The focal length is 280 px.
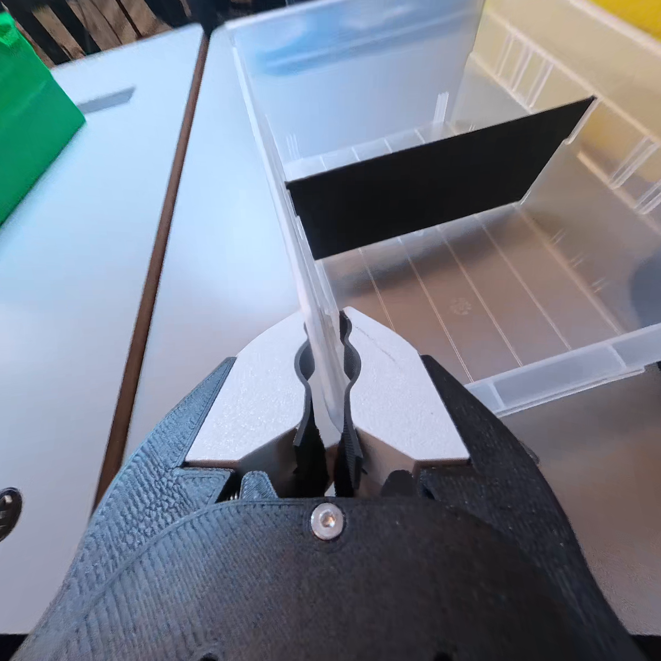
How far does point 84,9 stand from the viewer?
1758 millimetres

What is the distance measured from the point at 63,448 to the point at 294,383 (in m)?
0.246

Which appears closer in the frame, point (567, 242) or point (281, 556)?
point (281, 556)

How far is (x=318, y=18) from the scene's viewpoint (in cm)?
20.0

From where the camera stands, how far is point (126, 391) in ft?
0.746

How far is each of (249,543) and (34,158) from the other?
0.545 metres

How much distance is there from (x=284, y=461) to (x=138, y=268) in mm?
287

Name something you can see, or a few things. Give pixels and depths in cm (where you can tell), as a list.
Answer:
- clear bin (501, 286)
- tabletop (221, 214): 29.4 cm
- black divider (411, 193): 18.5 cm

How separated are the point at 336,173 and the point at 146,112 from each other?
404 mm

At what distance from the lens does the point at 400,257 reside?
0.234 metres

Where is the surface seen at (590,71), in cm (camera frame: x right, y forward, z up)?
(15.4, 16.4, 15.3)

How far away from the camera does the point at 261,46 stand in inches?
8.12

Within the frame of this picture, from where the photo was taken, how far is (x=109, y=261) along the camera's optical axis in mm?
285

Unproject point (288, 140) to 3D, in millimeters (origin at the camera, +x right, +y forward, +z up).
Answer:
(-40, 264, 181)

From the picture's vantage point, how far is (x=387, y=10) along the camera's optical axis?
203 millimetres

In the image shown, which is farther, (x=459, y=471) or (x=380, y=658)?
(x=459, y=471)

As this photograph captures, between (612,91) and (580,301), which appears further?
(580,301)

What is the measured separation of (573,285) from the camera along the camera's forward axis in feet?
0.666
